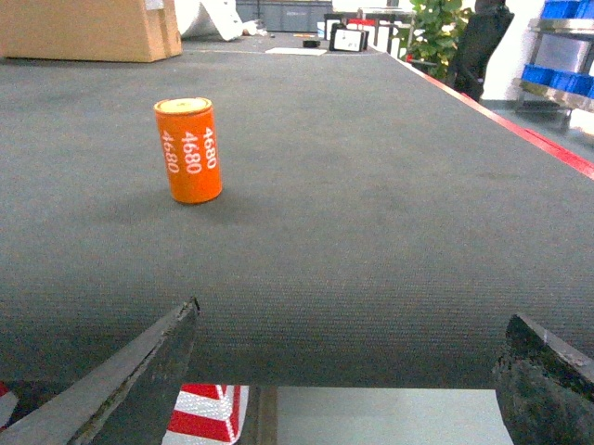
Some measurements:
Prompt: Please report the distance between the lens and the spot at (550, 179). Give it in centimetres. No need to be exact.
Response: 40 centimetres.

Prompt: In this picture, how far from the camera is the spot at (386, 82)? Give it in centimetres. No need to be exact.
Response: 90 centimetres.

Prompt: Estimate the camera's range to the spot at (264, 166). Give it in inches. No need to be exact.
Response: 16 inches.

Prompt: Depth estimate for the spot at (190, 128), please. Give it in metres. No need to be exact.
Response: 0.29 metres.

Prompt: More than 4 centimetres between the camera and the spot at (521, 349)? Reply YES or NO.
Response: YES.

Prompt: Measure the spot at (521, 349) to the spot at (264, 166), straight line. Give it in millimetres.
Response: 351 millimetres.

